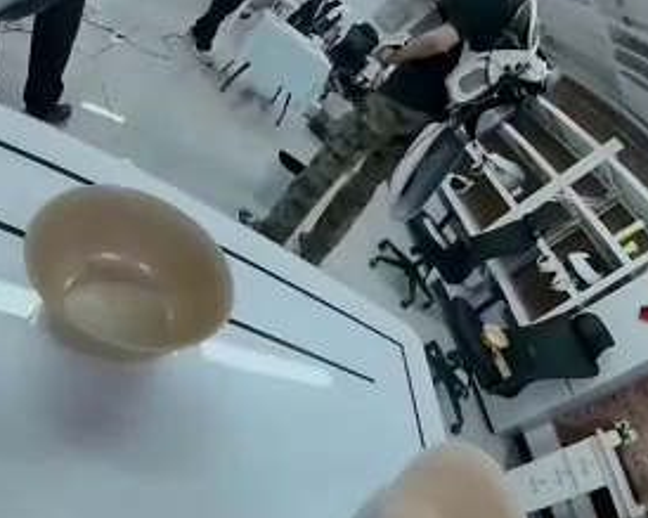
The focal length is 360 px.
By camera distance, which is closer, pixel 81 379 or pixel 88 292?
pixel 81 379

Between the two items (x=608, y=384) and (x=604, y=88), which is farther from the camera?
(x=604, y=88)

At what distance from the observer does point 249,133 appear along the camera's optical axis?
2.75 metres

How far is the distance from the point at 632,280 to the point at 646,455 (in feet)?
4.13

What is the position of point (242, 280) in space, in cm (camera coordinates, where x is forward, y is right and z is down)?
(32.3, -7.2, 1.7)

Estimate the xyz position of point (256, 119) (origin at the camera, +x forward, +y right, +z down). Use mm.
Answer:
(3012, -542, -1137)

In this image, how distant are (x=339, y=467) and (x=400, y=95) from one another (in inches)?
52.72

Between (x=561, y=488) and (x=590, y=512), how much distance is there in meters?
0.44

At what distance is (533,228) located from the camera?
7.620 feet

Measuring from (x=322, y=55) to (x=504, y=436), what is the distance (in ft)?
10.81

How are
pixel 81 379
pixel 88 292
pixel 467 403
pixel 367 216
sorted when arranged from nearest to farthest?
pixel 81 379 < pixel 88 292 < pixel 467 403 < pixel 367 216

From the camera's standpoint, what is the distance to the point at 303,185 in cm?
157.0

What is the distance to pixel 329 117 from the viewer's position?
374.5cm

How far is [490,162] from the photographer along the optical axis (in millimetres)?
3185

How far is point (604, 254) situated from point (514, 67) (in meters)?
2.15

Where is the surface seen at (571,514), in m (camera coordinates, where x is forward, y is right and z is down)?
(1.719, 1.777, 1.693)

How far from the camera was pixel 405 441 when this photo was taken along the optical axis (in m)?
0.31

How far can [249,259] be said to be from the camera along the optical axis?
1.156ft

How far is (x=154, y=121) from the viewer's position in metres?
2.10

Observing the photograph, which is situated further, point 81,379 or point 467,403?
point 467,403

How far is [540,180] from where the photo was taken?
3.17m

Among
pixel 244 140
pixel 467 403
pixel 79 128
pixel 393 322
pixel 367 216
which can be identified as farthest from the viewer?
pixel 367 216

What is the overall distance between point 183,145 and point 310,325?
2.07 meters
